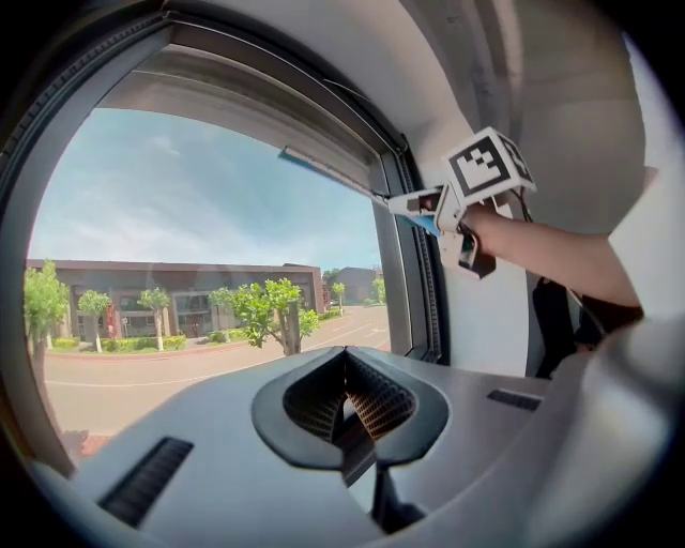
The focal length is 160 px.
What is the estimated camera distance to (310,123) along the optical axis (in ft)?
1.279

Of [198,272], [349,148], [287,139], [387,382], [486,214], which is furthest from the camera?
[349,148]

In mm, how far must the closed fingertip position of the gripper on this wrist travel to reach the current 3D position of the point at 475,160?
198

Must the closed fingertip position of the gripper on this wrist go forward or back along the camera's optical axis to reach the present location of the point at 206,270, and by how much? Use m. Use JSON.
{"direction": "forward", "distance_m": 0.152}

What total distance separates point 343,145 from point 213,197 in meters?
0.467

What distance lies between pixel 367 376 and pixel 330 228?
1.413 ft

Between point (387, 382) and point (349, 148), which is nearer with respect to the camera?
point (387, 382)

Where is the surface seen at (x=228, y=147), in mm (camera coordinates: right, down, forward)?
(-270, -290, 273)

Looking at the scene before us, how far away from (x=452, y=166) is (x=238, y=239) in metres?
0.379

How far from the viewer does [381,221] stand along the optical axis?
0.585 metres

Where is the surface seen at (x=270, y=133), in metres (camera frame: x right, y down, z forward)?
(-0.196, -0.365, 0.328)

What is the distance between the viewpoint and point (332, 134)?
1.477ft

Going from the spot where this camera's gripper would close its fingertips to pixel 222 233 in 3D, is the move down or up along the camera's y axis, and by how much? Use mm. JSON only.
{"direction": "up", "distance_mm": 130}

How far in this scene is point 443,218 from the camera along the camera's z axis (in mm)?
160

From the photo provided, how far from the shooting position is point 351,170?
535 millimetres

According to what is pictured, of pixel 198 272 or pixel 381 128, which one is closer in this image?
pixel 198 272

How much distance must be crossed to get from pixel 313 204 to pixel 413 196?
30.6 cm

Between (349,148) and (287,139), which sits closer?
(287,139)

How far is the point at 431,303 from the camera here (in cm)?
45.8

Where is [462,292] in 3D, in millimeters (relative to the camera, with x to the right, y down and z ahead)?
(342, 62, 405)

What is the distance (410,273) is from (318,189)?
0.386 m

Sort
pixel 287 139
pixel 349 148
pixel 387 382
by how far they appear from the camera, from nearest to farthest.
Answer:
1. pixel 387 382
2. pixel 287 139
3. pixel 349 148

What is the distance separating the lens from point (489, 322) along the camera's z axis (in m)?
0.348

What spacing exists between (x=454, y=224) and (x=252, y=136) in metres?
0.474

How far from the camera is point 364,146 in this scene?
0.525 meters

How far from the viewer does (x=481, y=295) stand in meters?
0.369

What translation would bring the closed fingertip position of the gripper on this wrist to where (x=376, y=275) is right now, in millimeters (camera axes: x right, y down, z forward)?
(106, -38, 464)
